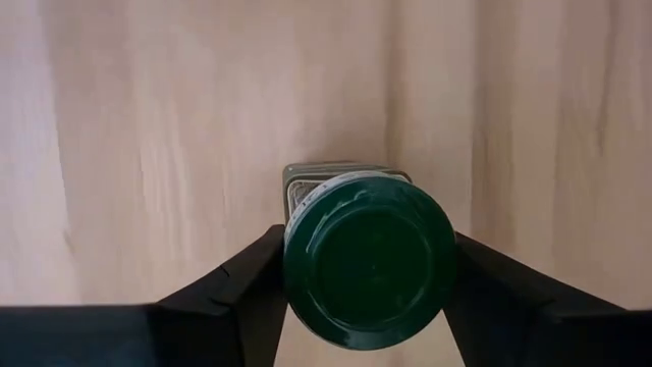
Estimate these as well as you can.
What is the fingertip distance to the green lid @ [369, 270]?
My estimate: 1.2 inches.
